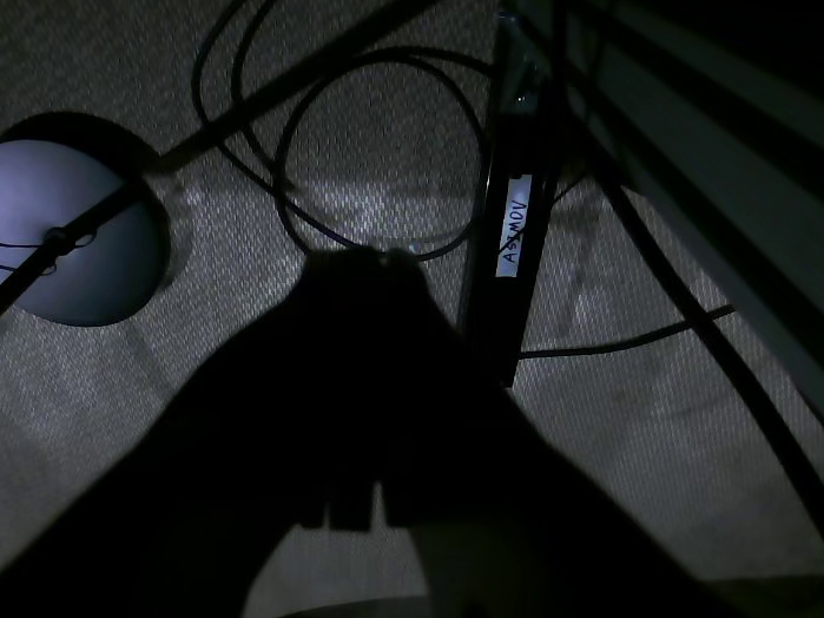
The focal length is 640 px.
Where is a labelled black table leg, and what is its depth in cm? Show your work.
Pixel: (511, 230)
Opposite edges: (481, 205), (550, 214)
Apparent size = sqrt((550 - 481)^2 + (214 - 205)^2) = 70 px
Physical size: about 6.4 cm
Distance = focal length * physical size / apparent size = 640 * 6.4 / 70 = 58.5 cm
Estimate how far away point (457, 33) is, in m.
0.600
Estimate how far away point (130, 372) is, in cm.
86.4
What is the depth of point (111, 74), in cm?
64.4
